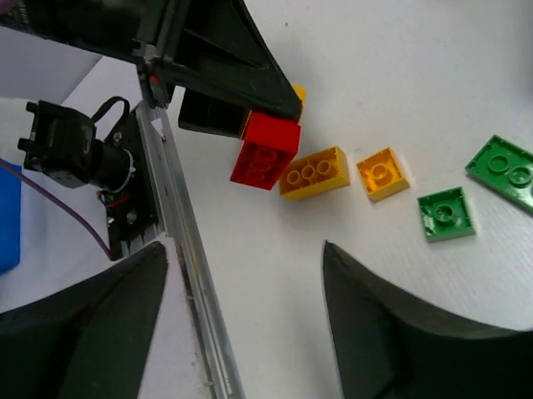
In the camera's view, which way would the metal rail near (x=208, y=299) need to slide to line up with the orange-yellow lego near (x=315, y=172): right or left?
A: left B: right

B

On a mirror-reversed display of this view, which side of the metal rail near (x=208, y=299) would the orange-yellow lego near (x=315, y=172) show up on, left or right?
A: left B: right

A

